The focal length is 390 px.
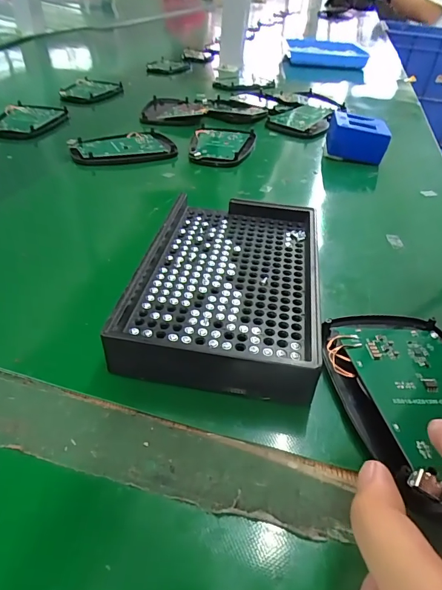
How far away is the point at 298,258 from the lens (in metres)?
0.23

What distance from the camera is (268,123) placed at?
1.528 ft

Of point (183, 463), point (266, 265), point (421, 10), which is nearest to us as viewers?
point (183, 463)

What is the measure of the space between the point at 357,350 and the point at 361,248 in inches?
4.23

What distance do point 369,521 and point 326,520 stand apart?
0.04m

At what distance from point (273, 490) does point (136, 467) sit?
0.162ft

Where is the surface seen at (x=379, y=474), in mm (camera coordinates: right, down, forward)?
(42, 48, 105)

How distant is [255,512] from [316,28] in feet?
8.12

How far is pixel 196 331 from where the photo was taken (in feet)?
0.59

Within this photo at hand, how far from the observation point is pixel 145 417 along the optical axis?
0.526 feet

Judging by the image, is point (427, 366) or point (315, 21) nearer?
point (427, 366)

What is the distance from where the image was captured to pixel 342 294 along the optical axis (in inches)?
8.89

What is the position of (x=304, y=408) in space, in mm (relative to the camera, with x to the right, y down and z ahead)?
(35, 48, 165)

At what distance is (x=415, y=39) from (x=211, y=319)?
5.842ft

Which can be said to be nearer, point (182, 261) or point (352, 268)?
point (182, 261)

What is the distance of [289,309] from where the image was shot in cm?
19.3

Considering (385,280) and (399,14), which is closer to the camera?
(385,280)

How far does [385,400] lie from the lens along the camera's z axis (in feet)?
0.52

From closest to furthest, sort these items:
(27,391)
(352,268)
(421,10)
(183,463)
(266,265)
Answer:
(183,463)
(27,391)
(266,265)
(352,268)
(421,10)

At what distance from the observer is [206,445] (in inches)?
5.94

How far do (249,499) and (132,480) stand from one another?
4.1 centimetres

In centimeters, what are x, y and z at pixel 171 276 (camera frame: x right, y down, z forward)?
(-2.7, -1.0, 20.9)

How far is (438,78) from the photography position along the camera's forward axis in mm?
1506
